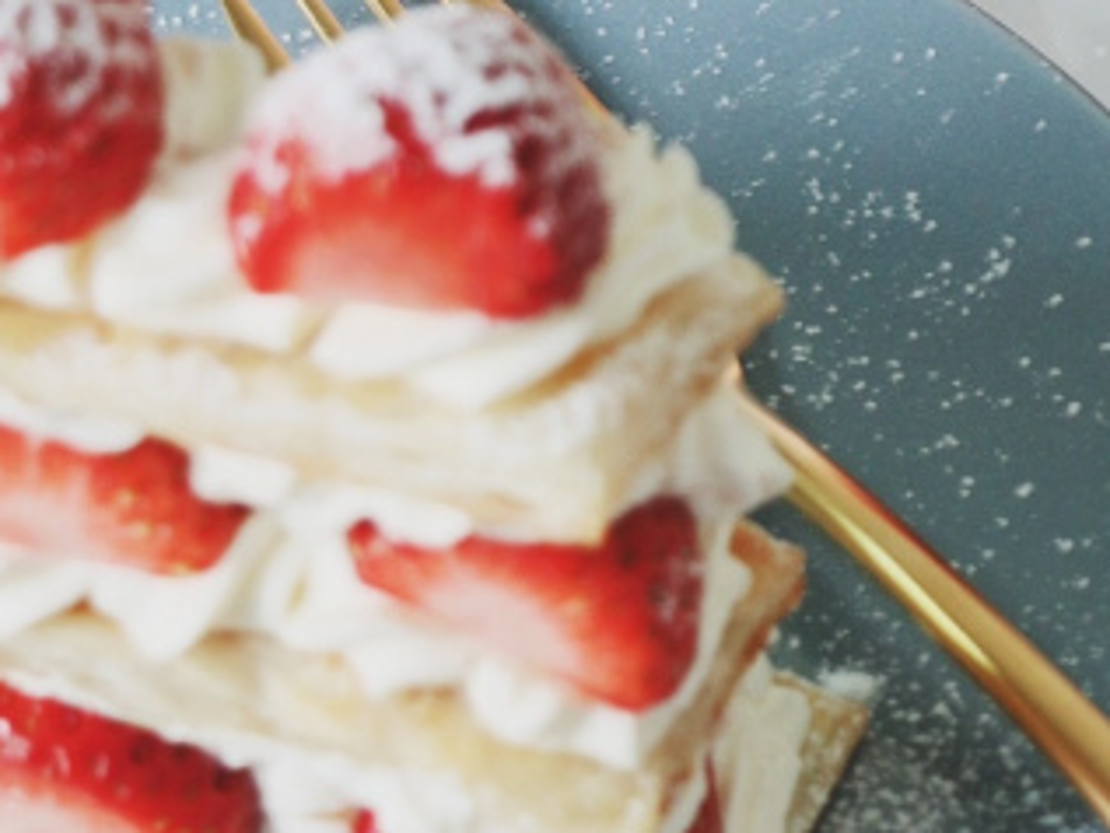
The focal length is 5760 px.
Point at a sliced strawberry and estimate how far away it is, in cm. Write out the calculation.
Pixel: (421, 173)
Endpoints: (232, 183), (597, 166)
Size in the image = sqrt((597 - 232)**2 + (183 - 166)**2) = 365 px
Real size ~ 3.0 cm
Distance = focal length * real size / size in the image = 5760 * 3.0 / 365 = 47.3 cm
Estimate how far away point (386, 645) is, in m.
0.497
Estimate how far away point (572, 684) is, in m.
0.488
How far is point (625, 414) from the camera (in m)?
0.469
